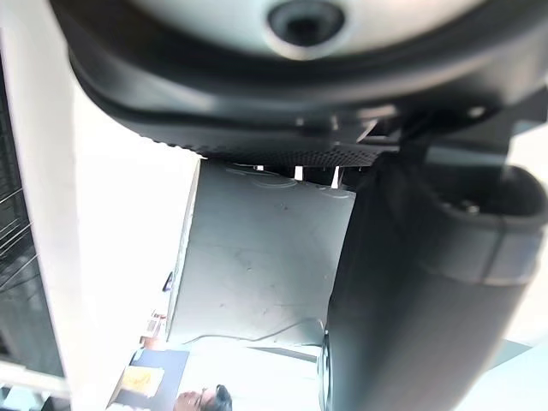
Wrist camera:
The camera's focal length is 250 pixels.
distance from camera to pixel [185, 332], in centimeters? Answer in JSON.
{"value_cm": 8.6}

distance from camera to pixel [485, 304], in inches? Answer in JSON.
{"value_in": 1.8}

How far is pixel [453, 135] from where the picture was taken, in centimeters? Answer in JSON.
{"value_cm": 4.8}

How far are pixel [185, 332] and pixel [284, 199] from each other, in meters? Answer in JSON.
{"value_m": 0.056}

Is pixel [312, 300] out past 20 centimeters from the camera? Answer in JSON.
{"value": false}

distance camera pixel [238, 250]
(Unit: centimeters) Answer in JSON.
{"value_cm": 8.7}

